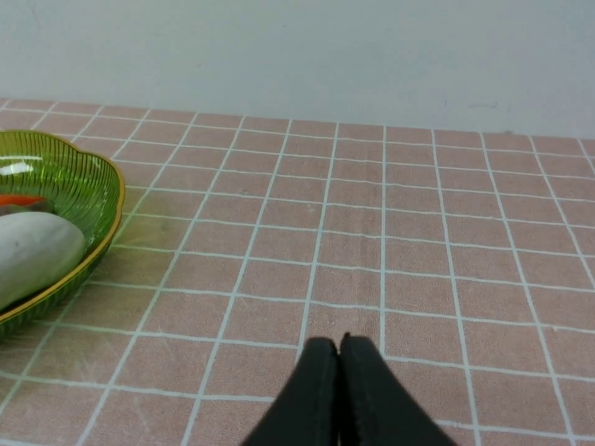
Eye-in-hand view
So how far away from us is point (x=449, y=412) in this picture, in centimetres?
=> Its depth is about 29.1cm.
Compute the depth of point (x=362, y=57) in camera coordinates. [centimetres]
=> Maybe 53.4cm.
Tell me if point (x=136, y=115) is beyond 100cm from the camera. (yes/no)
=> No.
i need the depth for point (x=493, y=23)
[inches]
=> Looks like 19.7in.
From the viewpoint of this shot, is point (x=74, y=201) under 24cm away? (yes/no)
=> No.
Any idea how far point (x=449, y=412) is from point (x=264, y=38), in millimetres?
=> I'd say 381mm.
